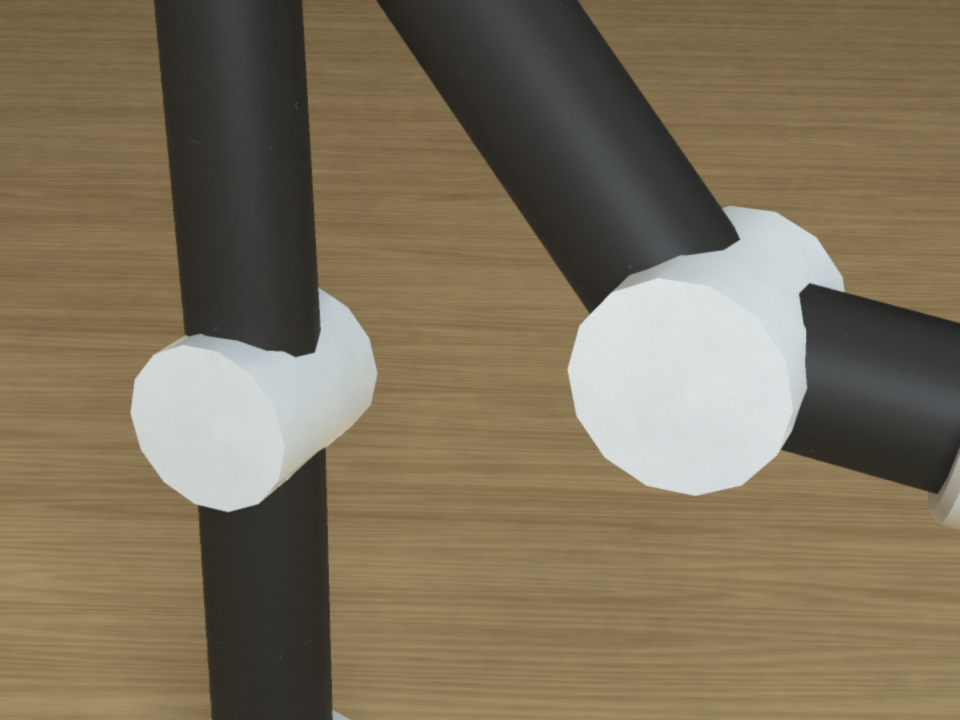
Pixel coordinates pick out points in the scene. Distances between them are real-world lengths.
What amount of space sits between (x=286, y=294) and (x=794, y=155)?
1108mm

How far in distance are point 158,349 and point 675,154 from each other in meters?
0.72

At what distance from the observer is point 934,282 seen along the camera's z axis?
1.25 metres

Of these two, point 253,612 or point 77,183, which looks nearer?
point 253,612

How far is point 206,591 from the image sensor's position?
59.5 centimetres

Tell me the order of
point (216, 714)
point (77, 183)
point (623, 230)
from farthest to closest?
point (77, 183) → point (216, 714) → point (623, 230)

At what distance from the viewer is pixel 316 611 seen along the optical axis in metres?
0.60

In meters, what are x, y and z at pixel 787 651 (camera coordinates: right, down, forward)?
(0.151, 0.143, 0.775)

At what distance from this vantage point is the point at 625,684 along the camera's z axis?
2.452ft

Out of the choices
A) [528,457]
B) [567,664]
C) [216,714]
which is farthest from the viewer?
[528,457]

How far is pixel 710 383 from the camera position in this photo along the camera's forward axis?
418 mm

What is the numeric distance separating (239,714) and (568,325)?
1.941 ft

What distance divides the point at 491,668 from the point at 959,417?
1.263 feet

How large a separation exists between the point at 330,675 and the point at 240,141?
22.5 cm

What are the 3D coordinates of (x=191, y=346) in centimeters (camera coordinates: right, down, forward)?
(-9.8, -0.5, 53.6)

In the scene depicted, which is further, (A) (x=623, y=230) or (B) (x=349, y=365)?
(B) (x=349, y=365)

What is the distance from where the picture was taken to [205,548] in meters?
0.59

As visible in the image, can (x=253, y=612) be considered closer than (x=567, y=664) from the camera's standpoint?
Yes

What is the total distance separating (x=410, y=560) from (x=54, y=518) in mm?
204

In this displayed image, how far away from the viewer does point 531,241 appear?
132.0 cm

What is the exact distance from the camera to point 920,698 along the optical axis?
741 mm

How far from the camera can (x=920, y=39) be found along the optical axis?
6.792 feet

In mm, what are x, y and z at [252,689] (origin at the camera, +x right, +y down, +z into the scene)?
(-86, 125, 599)
